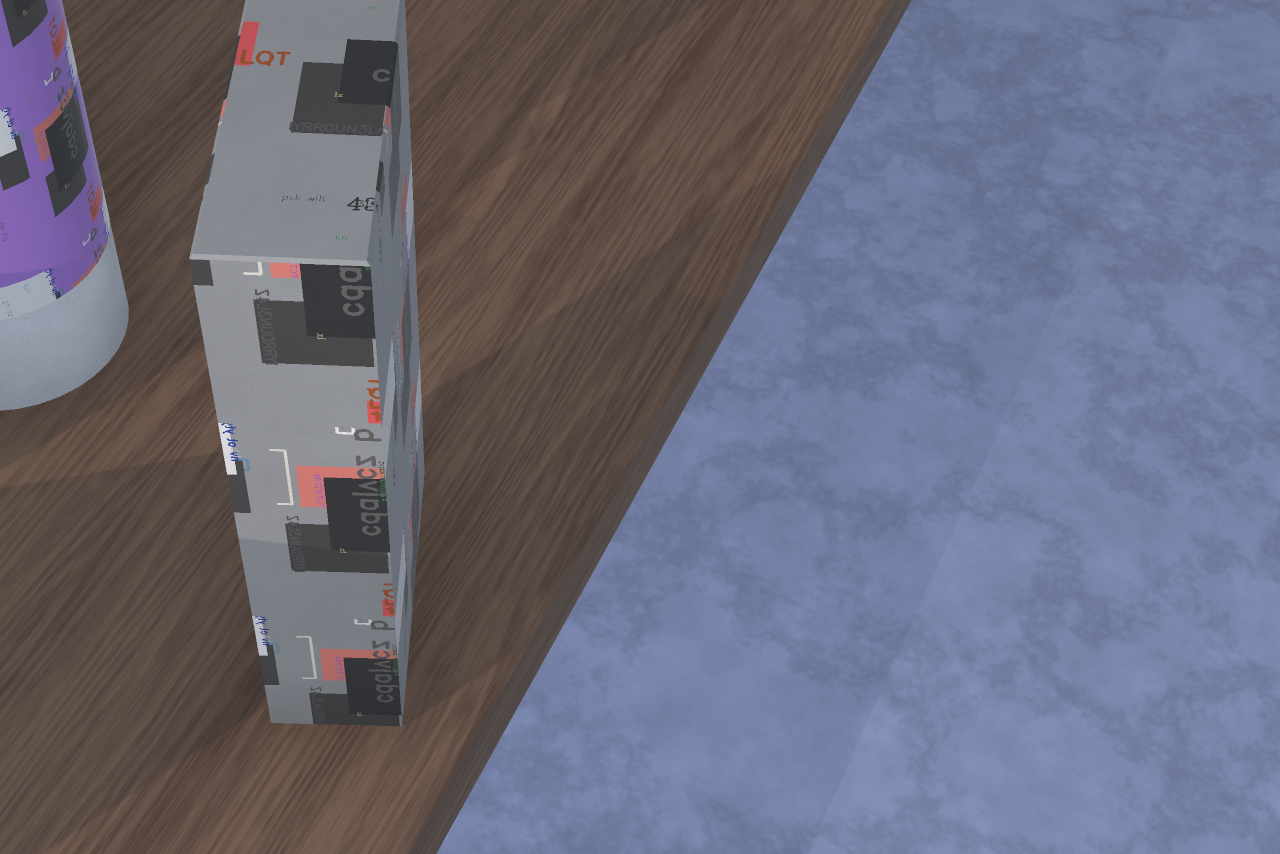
If I'm looking through this camera, how far away is the box near (318,349)? A rough figure will do.
=> 380 millimeters
Could you tell me how far apart the spot at (424,245) and the box near (318,349) really are? A rough figure will do.
=> 248 millimeters
So which is further, the spot at (902,495) or the spot at (275,518)?
=> the spot at (902,495)
What distance is there between the spot at (1119,514) and the spot at (352,263)? A rough figure will do.
=> 1508 millimeters
